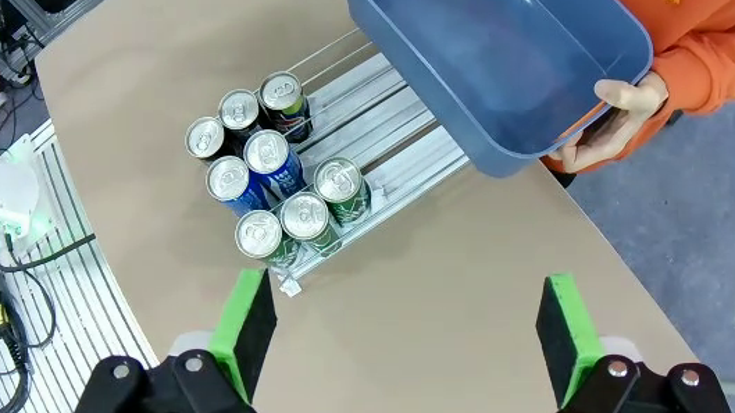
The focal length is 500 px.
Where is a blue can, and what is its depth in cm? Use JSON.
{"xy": [270, 159], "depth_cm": 54.1}
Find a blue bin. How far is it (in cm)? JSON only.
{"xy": [502, 31], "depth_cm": 52.0}
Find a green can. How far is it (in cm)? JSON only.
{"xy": [261, 237], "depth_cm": 51.0}
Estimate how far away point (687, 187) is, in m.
1.59
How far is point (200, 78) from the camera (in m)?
0.74
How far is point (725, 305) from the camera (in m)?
1.44
